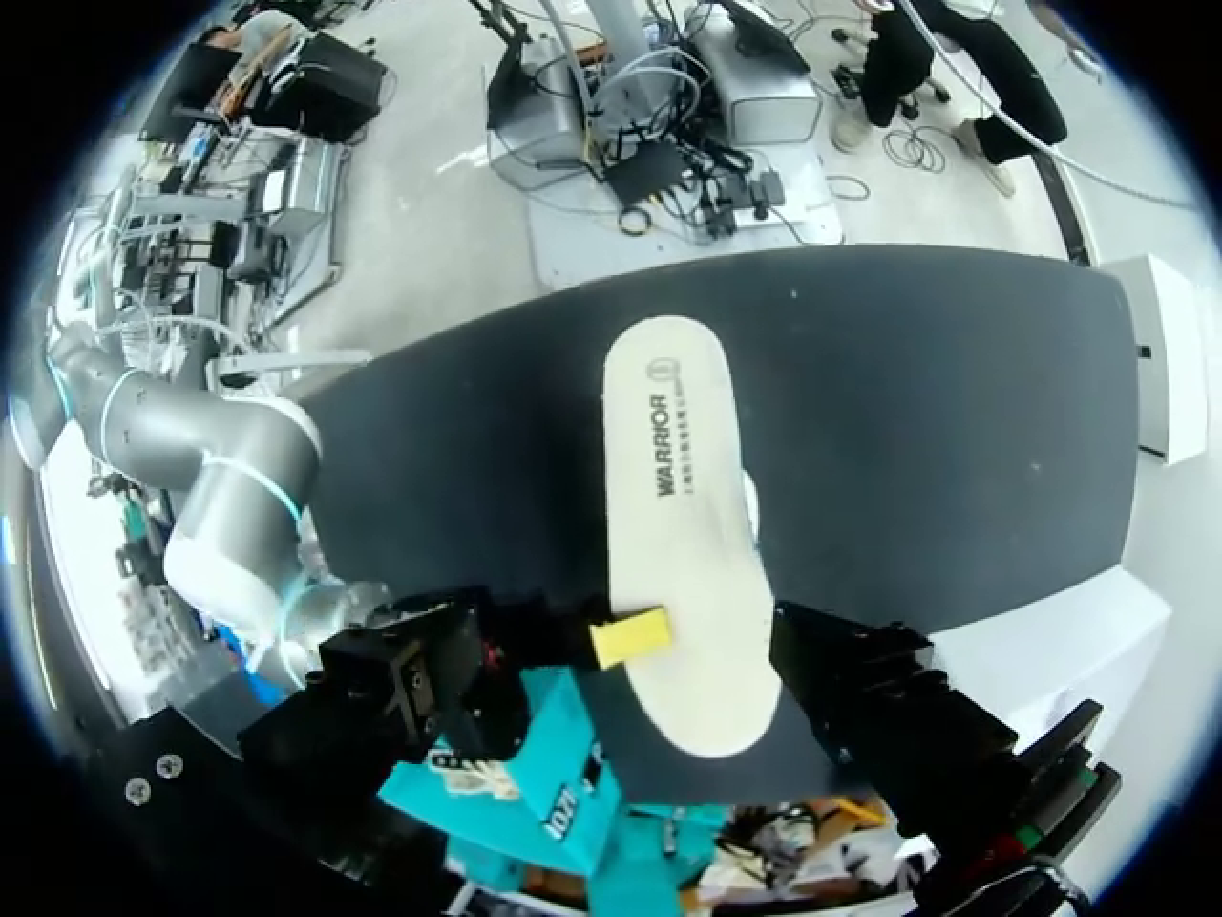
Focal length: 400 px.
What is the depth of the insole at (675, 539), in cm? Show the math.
Physical size: about 7.1 cm
Opposite edges: (609, 552), (751, 525)
Apparent size = sqrt((751 - 609)^2 + (552 - 525)^2) = 145 px
Depth = focal length * physical size / apparent size = 400 * 7.1 / 145 = 19.6 cm
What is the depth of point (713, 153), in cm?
76.9
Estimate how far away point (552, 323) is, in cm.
33.2
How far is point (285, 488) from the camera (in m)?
0.21
